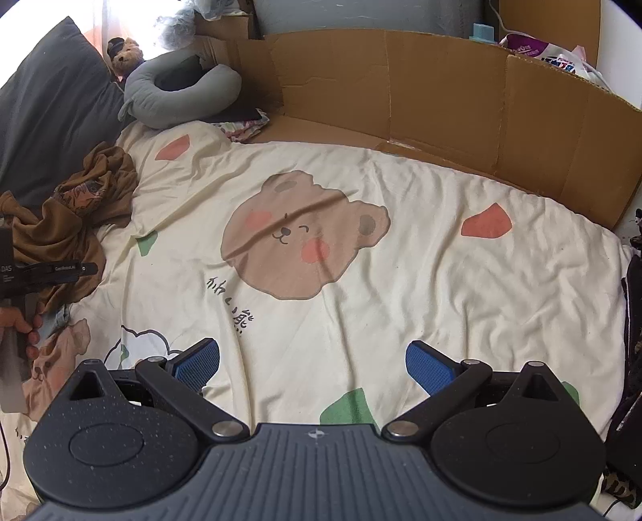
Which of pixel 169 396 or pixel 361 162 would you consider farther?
pixel 361 162

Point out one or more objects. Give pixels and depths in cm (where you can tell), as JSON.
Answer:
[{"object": "grey U-shaped neck pillow", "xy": [180, 95], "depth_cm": 51.6}, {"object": "sheet", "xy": [401, 280], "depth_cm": 31.3}, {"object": "dark grey pillow", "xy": [52, 120]}, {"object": "teddy bear", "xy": [126, 52], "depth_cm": 52.0}]

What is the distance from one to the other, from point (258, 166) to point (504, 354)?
45.5 centimetres

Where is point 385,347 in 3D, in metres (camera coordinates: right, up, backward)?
(0.064, -0.071, -0.271)

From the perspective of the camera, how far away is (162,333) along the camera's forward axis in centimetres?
31.8

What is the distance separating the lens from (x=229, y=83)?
0.568 m

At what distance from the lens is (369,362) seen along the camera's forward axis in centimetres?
26.4

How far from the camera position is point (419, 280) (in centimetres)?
30.8

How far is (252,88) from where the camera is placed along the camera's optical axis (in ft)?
2.135

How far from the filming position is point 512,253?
30.6 centimetres

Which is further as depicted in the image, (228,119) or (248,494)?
(228,119)

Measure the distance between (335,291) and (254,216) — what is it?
0.172 meters

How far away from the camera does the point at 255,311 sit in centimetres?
31.8

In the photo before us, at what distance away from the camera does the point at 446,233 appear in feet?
1.110

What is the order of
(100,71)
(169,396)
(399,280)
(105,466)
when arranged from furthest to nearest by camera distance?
(100,71) > (399,280) > (169,396) > (105,466)

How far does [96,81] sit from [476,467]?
0.896m

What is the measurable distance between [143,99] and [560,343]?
819mm

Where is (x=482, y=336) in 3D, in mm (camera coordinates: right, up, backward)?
(161, -63, -257)
